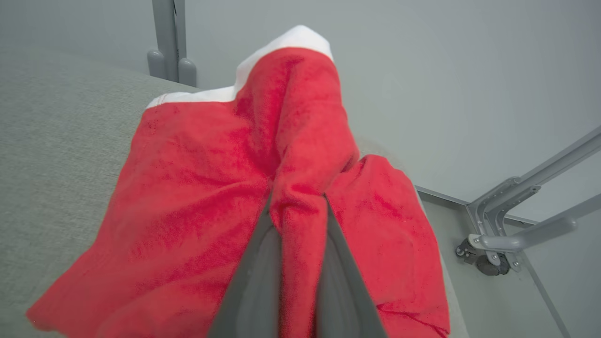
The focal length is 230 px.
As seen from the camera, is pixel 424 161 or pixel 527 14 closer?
pixel 527 14

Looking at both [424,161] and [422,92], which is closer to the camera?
[422,92]

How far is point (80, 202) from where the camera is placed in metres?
0.146

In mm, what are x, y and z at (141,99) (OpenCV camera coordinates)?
(-156, -66, 226)

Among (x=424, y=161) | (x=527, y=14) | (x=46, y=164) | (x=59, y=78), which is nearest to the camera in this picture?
(x=46, y=164)

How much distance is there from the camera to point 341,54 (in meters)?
0.503

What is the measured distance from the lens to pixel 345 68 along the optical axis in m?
0.526

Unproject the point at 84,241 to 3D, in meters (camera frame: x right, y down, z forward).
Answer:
(-0.130, 0.046, 0.134)

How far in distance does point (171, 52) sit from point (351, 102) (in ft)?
1.438

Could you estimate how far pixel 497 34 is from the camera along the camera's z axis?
457mm

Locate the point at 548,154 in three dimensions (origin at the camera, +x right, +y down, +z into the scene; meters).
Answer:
(0.703, -0.033, 0.617)

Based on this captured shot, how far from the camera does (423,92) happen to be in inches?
22.19

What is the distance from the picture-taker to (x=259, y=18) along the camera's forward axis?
457 millimetres

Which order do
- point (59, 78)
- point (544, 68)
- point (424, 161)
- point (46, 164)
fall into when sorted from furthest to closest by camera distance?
1. point (424, 161)
2. point (544, 68)
3. point (59, 78)
4. point (46, 164)

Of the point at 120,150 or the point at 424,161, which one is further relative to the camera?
the point at 424,161

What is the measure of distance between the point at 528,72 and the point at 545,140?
0.737 ft

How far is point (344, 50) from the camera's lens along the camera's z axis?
19.56 inches

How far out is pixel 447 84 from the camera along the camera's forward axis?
54.7 centimetres

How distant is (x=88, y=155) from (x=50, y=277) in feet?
0.290

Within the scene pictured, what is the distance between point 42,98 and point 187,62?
0.392 meters

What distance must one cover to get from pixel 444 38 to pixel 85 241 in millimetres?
630

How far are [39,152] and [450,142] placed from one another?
813mm

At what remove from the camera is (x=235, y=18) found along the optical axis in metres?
0.458
